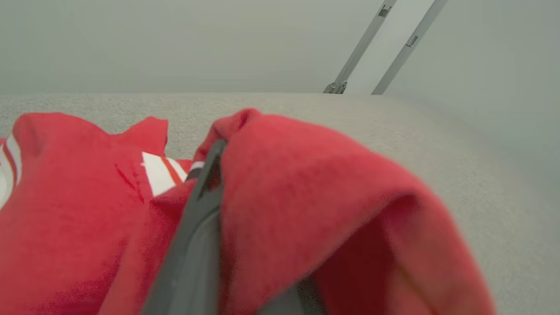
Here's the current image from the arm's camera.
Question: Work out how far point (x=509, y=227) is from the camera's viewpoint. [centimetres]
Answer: 44.2

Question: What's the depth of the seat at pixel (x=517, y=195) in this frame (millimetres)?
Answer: 557

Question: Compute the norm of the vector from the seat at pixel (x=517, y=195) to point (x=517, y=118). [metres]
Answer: 0.424

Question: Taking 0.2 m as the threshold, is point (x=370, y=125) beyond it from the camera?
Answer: Yes.

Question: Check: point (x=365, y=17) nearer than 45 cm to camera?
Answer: No.

